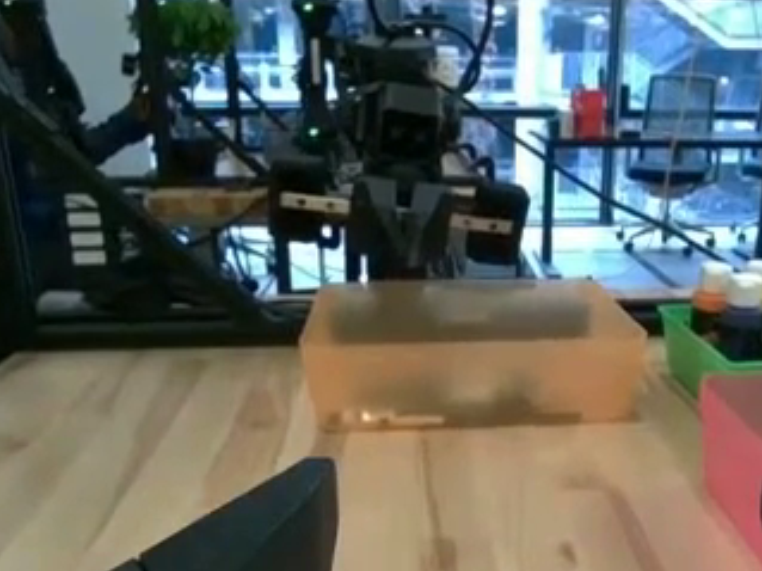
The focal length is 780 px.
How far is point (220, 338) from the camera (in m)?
0.741
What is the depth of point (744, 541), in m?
0.439
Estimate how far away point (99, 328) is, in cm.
73.6
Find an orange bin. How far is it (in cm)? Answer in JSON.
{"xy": [476, 359], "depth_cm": 55.5}
